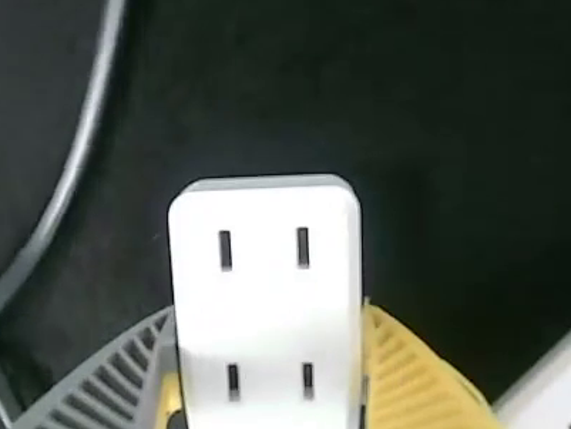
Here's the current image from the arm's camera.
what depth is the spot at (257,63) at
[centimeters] approximately 11.4 centimeters
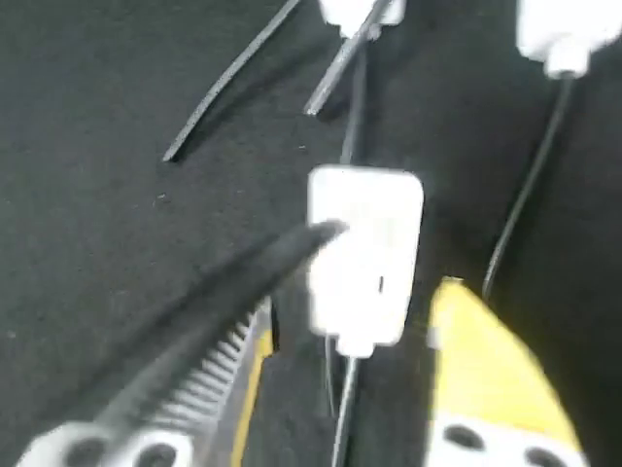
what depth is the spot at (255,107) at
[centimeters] approximately 16.8 centimeters
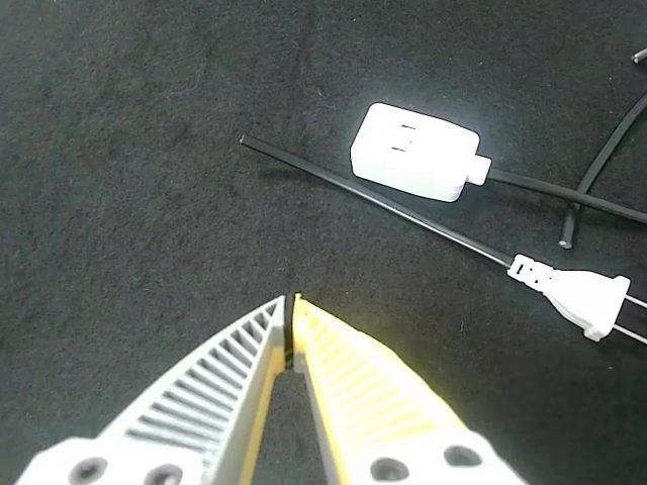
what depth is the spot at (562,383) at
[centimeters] approximately 16.8 centimeters
